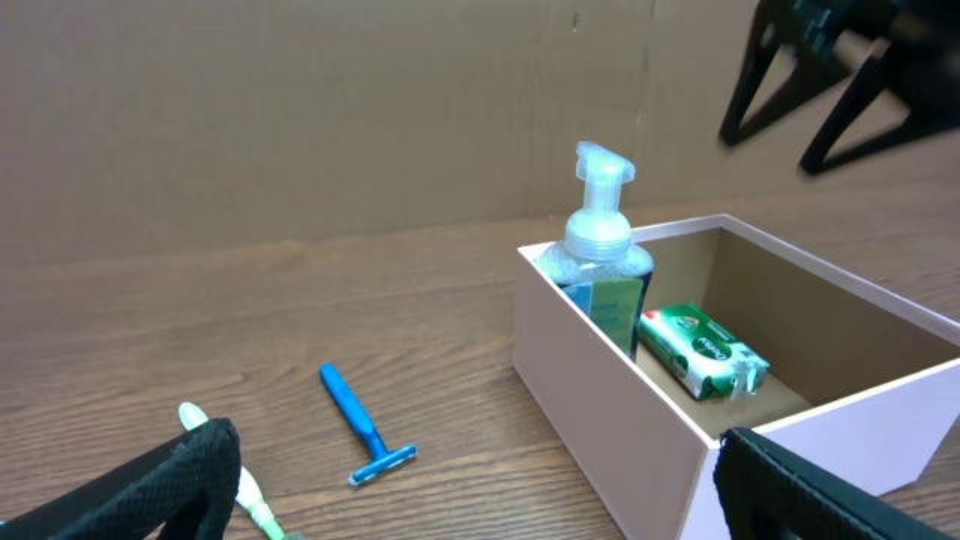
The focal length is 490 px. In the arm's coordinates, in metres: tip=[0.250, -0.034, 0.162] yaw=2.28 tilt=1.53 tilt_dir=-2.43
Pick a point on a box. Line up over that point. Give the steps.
Box: at (630, 392)
Going straight down, the gripper lands: below the picture
Gap right in the picture: about 0.071 m
Gap up in the picture: about 0.107 m
Picture right, in the arm's axes = (cos(yaw), sin(yaw)) = (cos(2.28), sin(2.28)) = (-0.651, 0.759)
Picture up, in the arm's axes = (-sin(yaw), cos(yaw)) = (-0.759, -0.651)
Move = gap right * picture right + gap up * picture up = 0.071 * (-0.651, 0.759) + 0.107 * (-0.759, -0.651) = (-0.127, -0.016) m
Goal = tip + move = (0.250, -0.034) + (-0.127, -0.016) = (0.123, -0.050) m
Distance to move = sqrt((-0.127)^2 + (-0.016)^2) = 0.128 m
Lined up already (within 0.02 m)? 0.128 >= 0.02, so no
